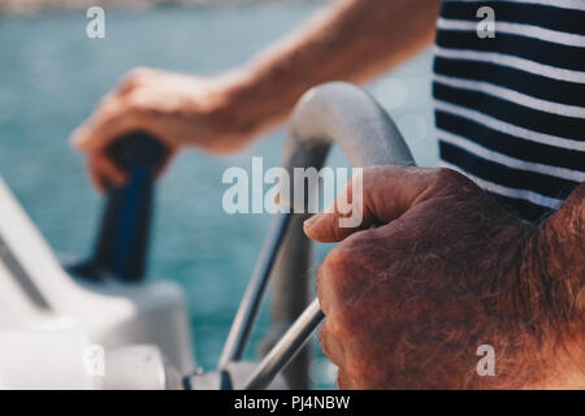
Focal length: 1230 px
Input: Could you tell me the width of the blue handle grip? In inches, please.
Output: Somewhere near 1.3 inches.
